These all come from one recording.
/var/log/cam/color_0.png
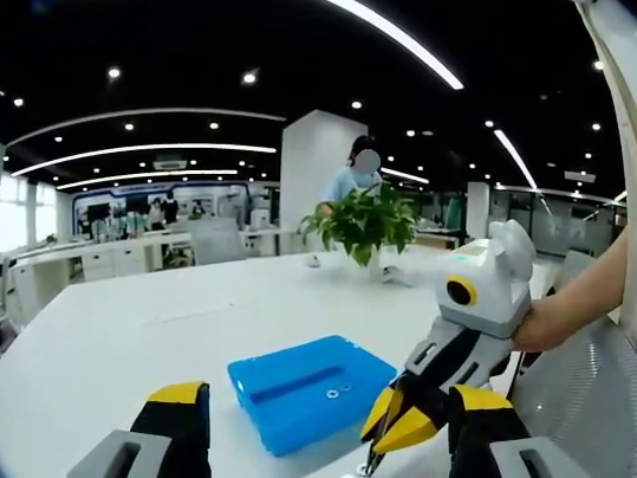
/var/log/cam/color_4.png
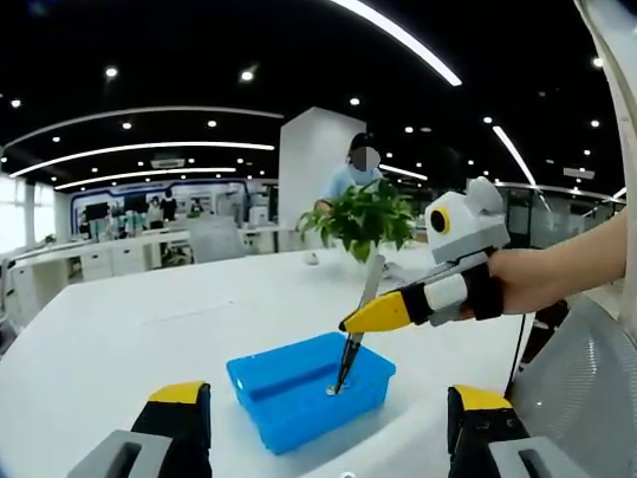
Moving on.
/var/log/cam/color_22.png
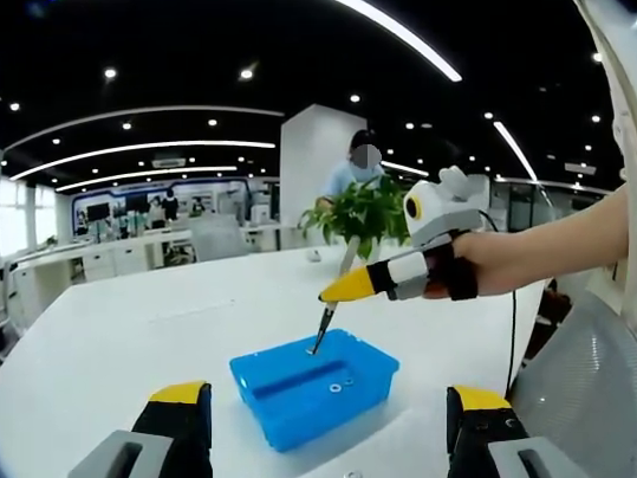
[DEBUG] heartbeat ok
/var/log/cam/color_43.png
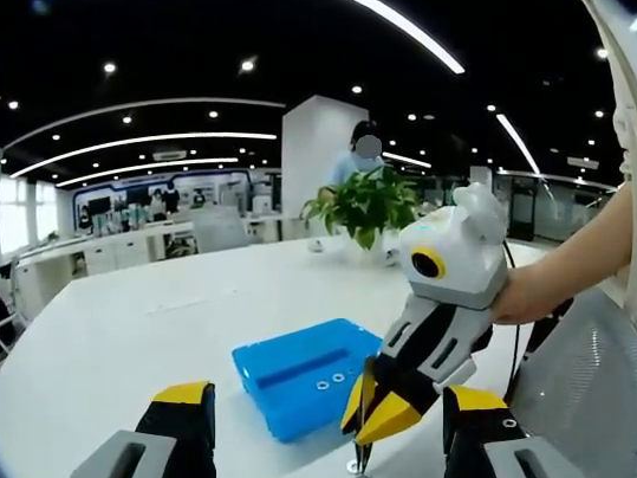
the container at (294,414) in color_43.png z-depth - 18cm.
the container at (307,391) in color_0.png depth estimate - 28cm.
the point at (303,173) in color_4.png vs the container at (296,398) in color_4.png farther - The point at (303,173) in color_4.png.
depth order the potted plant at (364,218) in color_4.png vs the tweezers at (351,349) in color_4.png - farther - The potted plant.
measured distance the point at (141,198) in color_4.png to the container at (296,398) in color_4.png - 577cm.
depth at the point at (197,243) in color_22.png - 164cm.
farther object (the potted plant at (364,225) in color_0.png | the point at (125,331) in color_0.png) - The potted plant at (364,225) in color_0.png.
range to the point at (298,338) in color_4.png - 42cm.
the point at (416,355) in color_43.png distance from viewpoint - 16cm.
